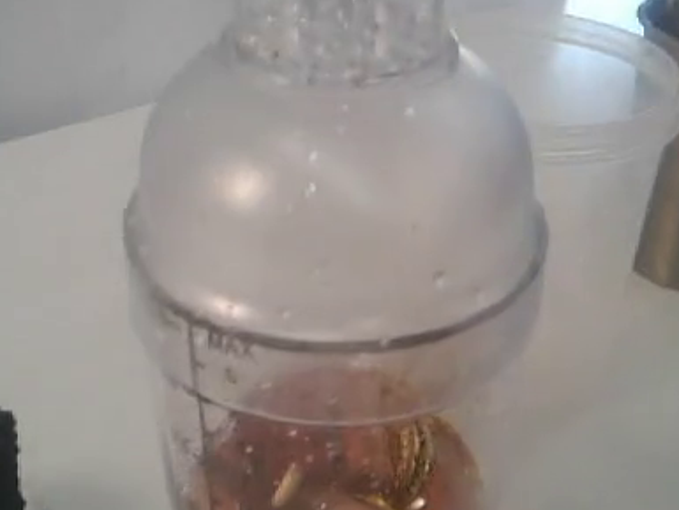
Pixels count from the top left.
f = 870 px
| the surface at (193, 410) ↔ the surface at (644, 89) distance | 8 inches |
| the surface at (43, 258) distance from the surface at (226, 165) | 12 inches |
| the surface at (193, 410)/the surface at (644, 89) closer to camera | the surface at (193, 410) |
| the surface at (115, 52) depth value | 22 inches |
| distance camera to the surface at (43, 258) | 17 inches |
| the surface at (101, 242) depth | 17 inches |
